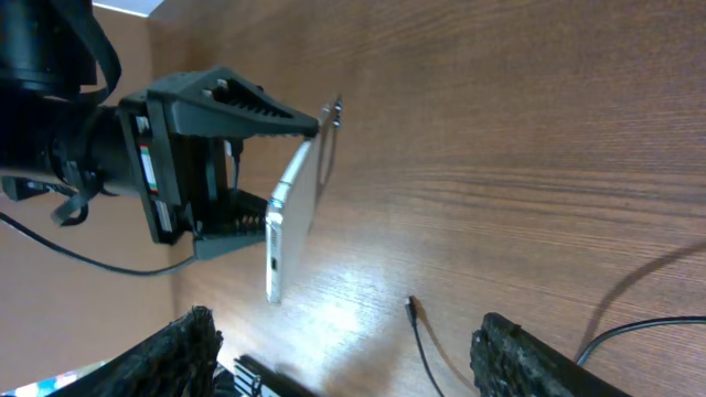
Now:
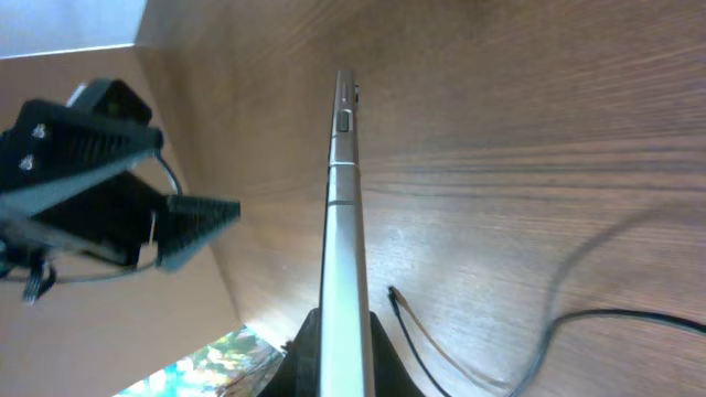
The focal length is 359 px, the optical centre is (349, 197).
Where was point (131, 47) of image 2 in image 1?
[144, 18]
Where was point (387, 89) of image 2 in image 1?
[470, 104]
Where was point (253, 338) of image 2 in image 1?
hidden
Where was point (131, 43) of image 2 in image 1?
[146, 15]
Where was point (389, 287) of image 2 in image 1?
[409, 297]
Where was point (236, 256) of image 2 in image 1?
hidden
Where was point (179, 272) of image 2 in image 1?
[124, 262]
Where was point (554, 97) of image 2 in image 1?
[646, 133]
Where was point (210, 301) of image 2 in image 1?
[149, 302]
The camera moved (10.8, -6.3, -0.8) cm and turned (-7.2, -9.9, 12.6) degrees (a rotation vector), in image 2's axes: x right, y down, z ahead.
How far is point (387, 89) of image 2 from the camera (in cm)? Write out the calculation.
In image 1: (470, 104)
Lens distortion: small
With the camera's turn undone = (470, 104) rotated by (7.2, 9.9, -12.6) degrees = (519, 10)
Disparity in x = 519 − 387 = 132 px
Pixels from centre = 519 − 349 = 170 px
Depth = (focal length × move right − pixels from centre × move ahead) ÷ disparity = (359 × 10.8 − 170 × (-0.8)) ÷ 132 = (3877.2 − (-136)) ÷ 132 = 4013.2 ÷ 132 = 30.4 cm
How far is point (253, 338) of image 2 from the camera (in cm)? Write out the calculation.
In image 1: hidden, so can't triangulate
Depth ≈ 260.9 cm
